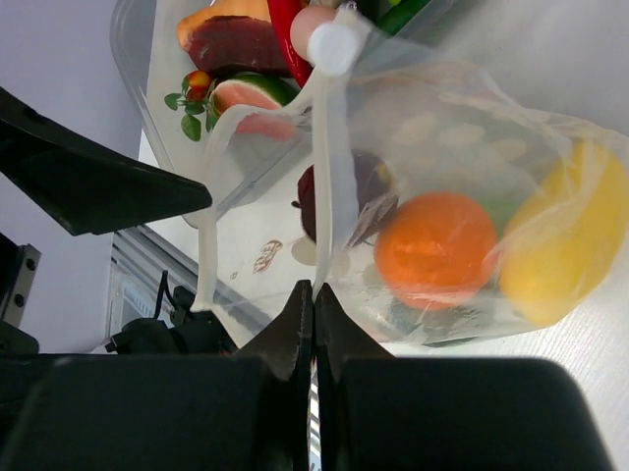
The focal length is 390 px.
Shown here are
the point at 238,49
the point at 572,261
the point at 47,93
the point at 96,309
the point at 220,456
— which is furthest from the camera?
the point at 96,309

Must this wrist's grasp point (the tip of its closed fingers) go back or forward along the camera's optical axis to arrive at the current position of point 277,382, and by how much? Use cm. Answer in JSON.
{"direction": "back", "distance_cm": 10.6}

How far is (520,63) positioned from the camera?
299mm

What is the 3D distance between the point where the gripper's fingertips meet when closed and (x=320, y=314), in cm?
4.3

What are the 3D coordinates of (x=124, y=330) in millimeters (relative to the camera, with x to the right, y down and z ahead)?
(-235, 110, 463)

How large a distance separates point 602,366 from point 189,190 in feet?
1.06

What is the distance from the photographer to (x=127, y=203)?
18.9 cm

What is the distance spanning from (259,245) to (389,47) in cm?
28.1

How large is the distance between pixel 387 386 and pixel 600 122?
0.33 m

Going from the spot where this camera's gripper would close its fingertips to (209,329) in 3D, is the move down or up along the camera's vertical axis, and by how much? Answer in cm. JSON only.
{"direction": "down", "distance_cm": 10.7}

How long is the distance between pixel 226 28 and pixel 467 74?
0.913ft

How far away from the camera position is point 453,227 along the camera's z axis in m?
0.26

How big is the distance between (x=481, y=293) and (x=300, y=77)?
0.859ft

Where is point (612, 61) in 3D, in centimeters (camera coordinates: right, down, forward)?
(20.6, -12.5, 26.6)

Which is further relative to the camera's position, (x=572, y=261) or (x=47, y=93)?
(x=47, y=93)

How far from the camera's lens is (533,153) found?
29.3 centimetres

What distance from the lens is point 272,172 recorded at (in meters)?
0.47

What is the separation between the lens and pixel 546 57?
288 mm

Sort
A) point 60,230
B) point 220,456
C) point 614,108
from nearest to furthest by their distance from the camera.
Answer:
1. point 220,456
2. point 614,108
3. point 60,230

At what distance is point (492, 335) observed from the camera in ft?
1.05

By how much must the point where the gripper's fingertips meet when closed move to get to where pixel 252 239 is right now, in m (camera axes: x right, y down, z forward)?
(-0.085, -0.019, 0.356)

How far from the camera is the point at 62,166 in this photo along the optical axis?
0.17 metres

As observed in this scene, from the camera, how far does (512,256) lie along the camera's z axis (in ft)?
0.81

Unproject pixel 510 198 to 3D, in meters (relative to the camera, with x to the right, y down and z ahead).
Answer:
(0.142, -0.030, 0.284)

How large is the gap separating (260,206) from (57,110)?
35.5cm

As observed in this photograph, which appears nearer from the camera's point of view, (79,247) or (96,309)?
(79,247)

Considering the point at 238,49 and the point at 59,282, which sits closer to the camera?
the point at 238,49
